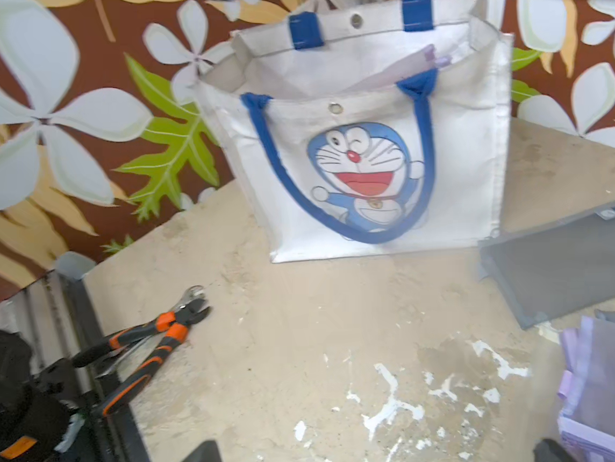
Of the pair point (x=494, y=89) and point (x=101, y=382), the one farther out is point (x=101, y=382).
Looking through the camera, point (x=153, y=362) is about 463 millimeters away.
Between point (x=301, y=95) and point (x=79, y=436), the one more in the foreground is point (x=79, y=436).
